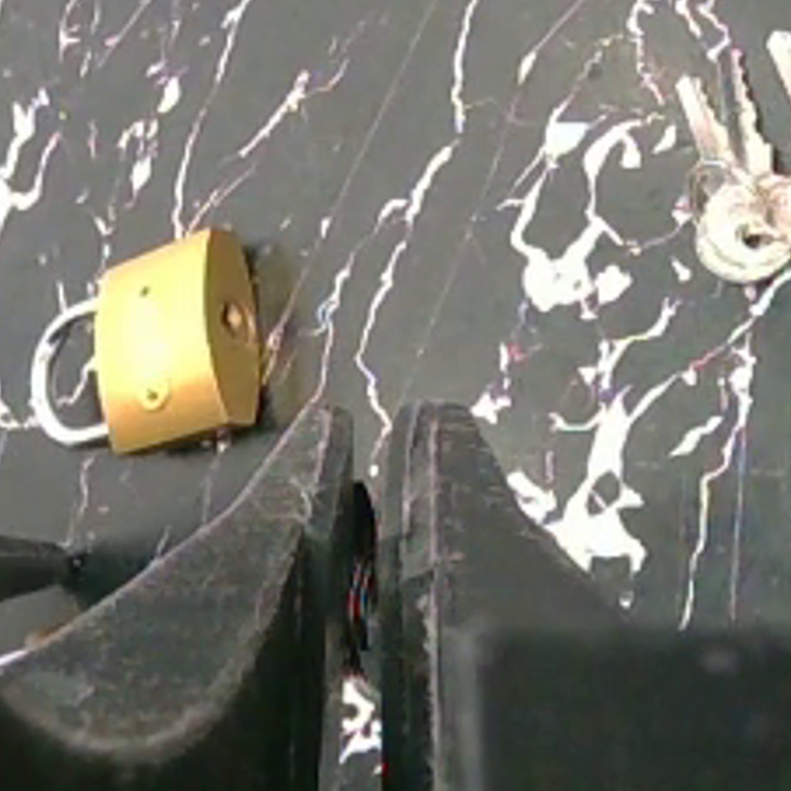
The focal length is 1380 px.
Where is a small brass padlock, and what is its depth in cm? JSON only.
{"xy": [176, 309], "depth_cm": 32.3}
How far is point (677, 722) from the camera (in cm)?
3.3
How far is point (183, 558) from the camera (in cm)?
9.9
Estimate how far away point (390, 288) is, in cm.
30.9
